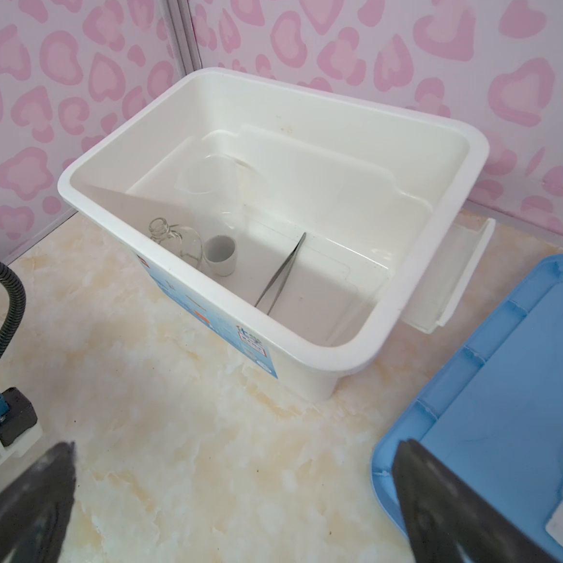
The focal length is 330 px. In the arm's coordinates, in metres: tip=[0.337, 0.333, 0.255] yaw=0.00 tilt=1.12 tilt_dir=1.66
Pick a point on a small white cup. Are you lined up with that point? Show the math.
Small white cup: at (219, 253)
Going straight down, the gripper lands at: (282, 511)
Error right in the image ≈ -0.054 m
Error up in the image ≈ 0.262 m
Image right, in the arm's axes = (cos(yaw), sin(yaw)) = (cos(0.00), sin(0.00)) = (1.000, 0.000)
Image up, in the arm's axes = (-sin(yaw), cos(yaw)) = (0.000, 1.000)
Move = error right · image right + error up · image up = -0.054 · (1.000, 0.000) + 0.262 · (0.000, 1.000) = (-0.054, 0.262) m
Goal = tip + move = (0.337, 0.333) + (-0.054, 0.262) = (0.283, 0.595) m
Length of the move = √((-0.054)² + 0.262²) = 0.268 m
Lined up (within 0.02 m)? 0.268 ≥ 0.02, so no
